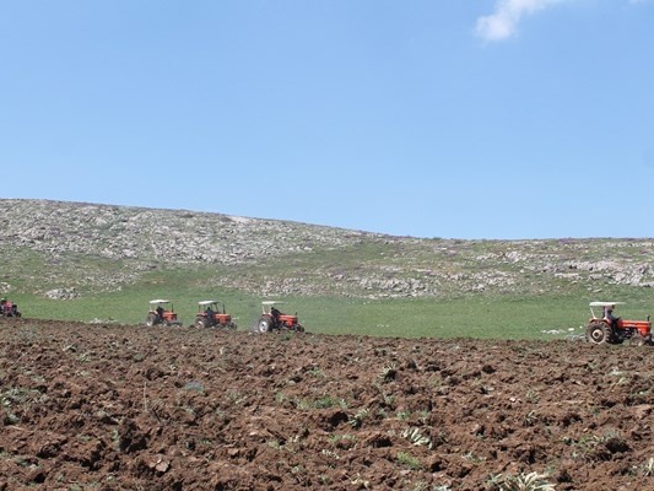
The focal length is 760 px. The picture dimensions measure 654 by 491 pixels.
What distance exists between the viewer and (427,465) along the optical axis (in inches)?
431

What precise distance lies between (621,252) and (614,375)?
5832cm

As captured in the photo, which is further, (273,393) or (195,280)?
(195,280)

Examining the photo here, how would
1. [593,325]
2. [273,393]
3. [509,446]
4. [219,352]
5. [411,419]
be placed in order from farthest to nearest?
[593,325]
[219,352]
[273,393]
[411,419]
[509,446]

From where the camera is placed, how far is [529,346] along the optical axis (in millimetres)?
26709

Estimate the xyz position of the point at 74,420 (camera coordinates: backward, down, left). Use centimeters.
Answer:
(-1286, 296, 427)

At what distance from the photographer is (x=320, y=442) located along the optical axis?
40.7 ft

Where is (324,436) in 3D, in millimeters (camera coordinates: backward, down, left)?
(-12807, 3231, 41)

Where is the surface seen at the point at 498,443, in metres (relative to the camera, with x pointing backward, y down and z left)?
(-11.87, 3.12, -2.71)

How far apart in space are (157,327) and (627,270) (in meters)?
42.3

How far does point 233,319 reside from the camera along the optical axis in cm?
4861

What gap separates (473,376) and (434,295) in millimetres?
45153

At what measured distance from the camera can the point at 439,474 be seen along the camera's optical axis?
1064cm

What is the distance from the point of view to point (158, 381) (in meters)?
17.8

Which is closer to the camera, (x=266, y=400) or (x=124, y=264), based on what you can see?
(x=266, y=400)

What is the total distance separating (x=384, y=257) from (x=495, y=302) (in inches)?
887

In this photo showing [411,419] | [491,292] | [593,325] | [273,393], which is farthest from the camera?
[491,292]

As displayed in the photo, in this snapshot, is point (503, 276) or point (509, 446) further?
point (503, 276)

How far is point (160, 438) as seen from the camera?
40.7 feet

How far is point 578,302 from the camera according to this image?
55.8m

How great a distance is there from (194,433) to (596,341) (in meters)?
22.1

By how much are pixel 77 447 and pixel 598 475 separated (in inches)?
299

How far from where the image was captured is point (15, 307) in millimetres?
48219
